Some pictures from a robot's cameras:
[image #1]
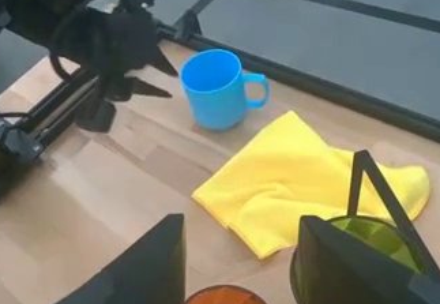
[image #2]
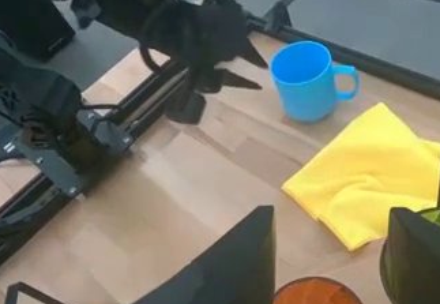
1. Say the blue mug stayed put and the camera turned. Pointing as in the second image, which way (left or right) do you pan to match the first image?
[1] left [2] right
[2] right
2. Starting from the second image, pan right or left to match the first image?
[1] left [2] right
[2] right
